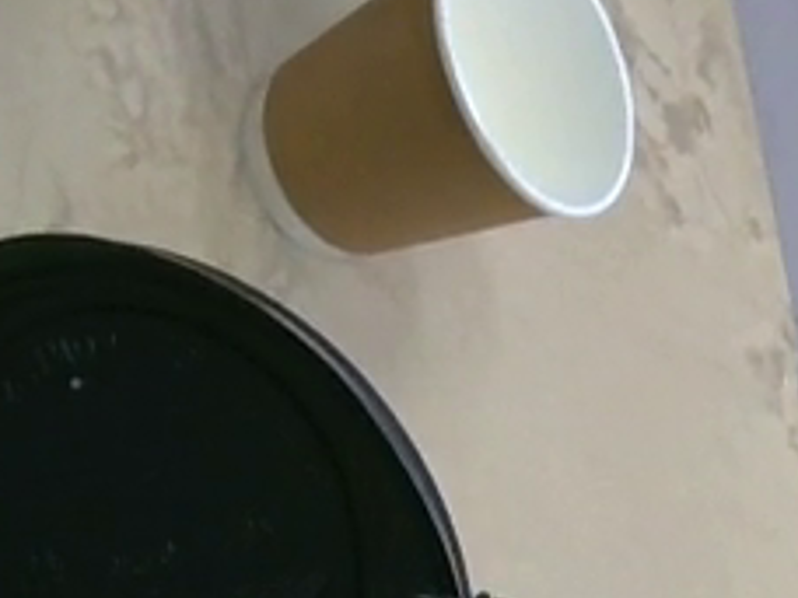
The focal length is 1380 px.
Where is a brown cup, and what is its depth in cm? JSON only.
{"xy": [463, 106], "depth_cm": 35.1}
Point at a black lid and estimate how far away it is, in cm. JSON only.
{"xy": [96, 526], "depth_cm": 16.7}
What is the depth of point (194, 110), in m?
0.404
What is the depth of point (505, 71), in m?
0.395
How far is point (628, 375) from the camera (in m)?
0.563
